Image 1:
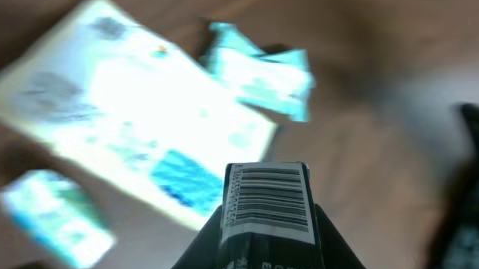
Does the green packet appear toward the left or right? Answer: left
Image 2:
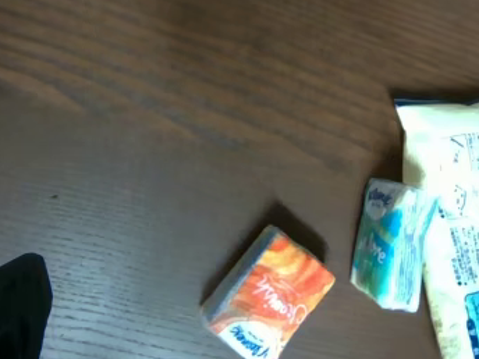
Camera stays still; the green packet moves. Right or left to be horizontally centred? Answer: left
